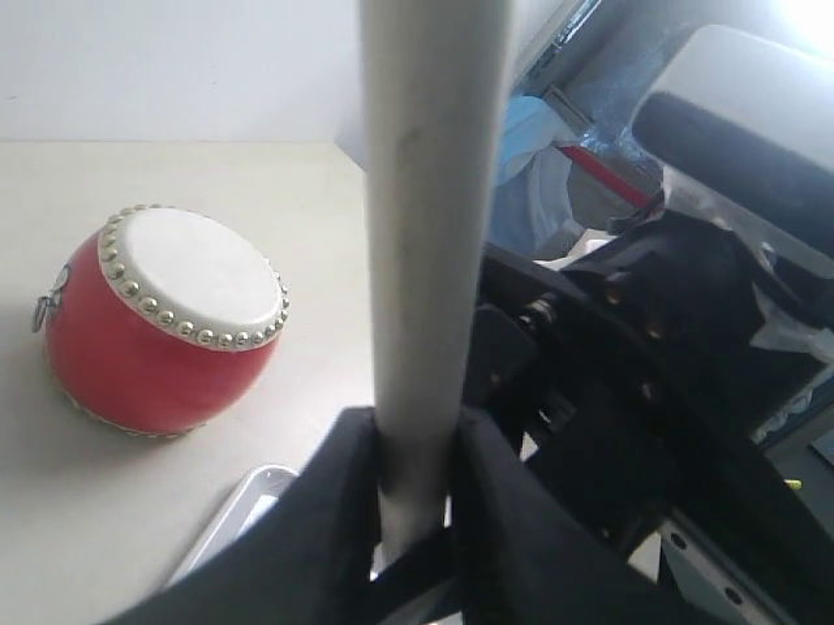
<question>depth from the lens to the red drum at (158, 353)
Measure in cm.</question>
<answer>36.2 centimeters</answer>
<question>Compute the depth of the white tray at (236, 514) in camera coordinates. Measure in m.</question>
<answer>0.412 meters</answer>
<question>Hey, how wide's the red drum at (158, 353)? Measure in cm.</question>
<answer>13.2 centimeters</answer>
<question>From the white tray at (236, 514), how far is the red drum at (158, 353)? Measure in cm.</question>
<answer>12.3 centimeters</answer>
